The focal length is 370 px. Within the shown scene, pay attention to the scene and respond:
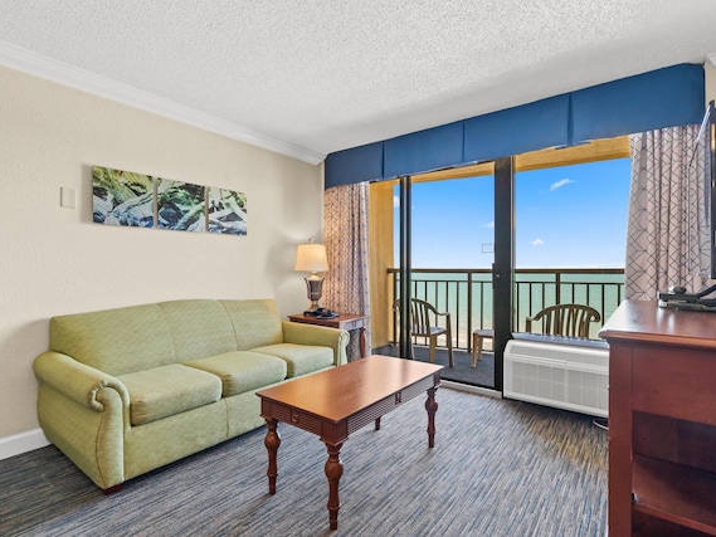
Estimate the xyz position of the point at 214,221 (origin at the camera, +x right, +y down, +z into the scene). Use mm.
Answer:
(-1300, -421, 3340)

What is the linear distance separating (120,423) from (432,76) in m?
2.83

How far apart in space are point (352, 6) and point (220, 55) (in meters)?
0.93

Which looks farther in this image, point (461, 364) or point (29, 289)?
point (461, 364)

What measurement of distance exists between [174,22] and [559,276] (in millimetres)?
4005

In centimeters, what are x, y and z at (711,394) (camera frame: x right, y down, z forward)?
(80, 29, 87)

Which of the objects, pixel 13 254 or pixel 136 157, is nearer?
pixel 13 254

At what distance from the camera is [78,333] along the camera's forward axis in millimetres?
2350

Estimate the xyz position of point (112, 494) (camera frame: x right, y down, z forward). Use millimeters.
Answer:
(-1252, 1154, 1866)

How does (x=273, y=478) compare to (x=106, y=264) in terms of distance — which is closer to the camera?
(x=273, y=478)

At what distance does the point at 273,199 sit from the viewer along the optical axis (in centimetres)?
392

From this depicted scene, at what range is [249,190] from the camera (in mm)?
3675

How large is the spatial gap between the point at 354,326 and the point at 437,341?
1.40 m

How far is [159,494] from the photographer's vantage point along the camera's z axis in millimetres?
1878

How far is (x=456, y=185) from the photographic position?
466 centimetres

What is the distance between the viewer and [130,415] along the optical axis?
195cm

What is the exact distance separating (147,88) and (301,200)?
6.10 feet

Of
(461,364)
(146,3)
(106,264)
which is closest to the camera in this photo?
(146,3)

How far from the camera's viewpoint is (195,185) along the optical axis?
3.21 metres

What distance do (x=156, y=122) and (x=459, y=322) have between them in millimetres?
4015

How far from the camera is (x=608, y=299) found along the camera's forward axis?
3.79 m

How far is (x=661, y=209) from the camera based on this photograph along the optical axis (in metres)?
2.62

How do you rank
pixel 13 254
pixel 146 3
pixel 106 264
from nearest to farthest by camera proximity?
pixel 146 3, pixel 13 254, pixel 106 264
